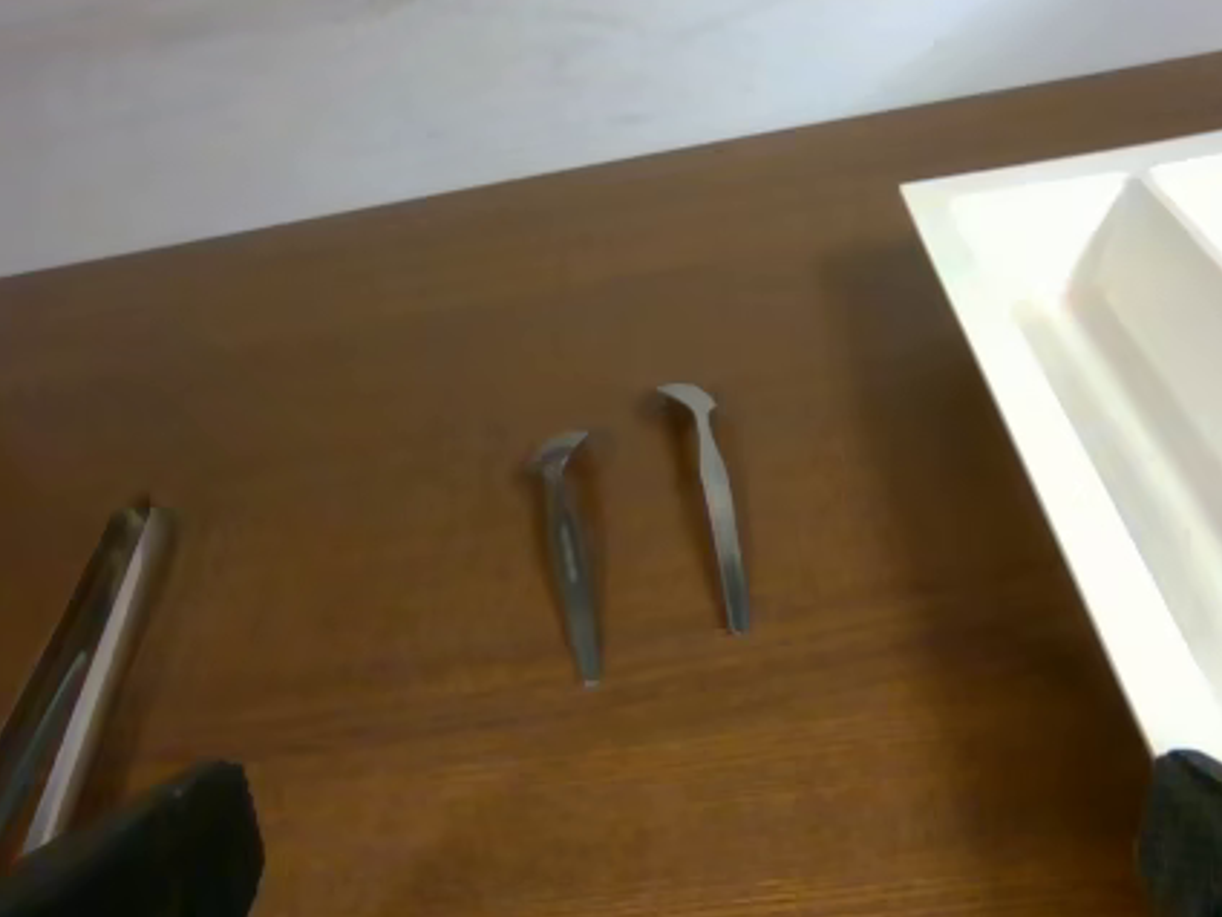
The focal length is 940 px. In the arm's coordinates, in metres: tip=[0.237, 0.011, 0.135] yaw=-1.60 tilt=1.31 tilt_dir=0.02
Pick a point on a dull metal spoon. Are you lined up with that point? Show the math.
Dull metal spoon: pixel (572, 563)
Where the gripper would land if lowered vertically: below the image
Gap right in the image ≈ -0.072 m
Gap up in the image ≈ 0.178 m
Image right, in the arm's axes = (cos(yaw), sin(yaw)) = (cos(-1.60), sin(-1.60)) = (-0.029, -1.000)
Image up, in the arm's axes = (-sin(yaw), cos(yaw)) = (1.000, -0.029)
Move = gap right × image right + gap up × image up = -0.072 × (-0.029, -1.000) + 0.178 × (1.000, -0.029) = (0.180, 0.067) m
Goal = tip + move = (0.237, 0.011) + (0.180, 0.067) = (0.417, 0.078) m
Length of the move = √(0.180² + 0.067²) = 0.192 m
Lined up (within 0.02 m)? 0.192 ≥ 0.02, so no
